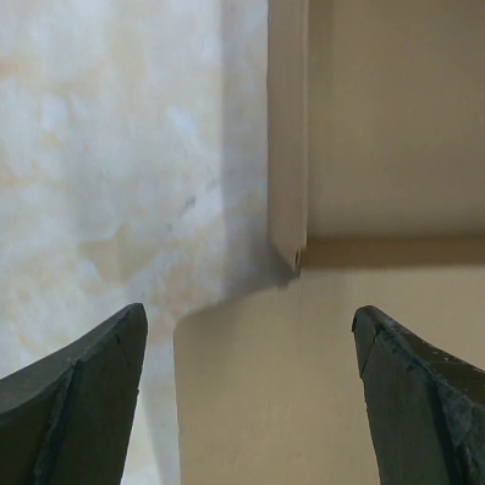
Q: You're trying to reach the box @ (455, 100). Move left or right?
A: Right
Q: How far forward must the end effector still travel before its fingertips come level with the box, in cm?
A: 16.2 cm
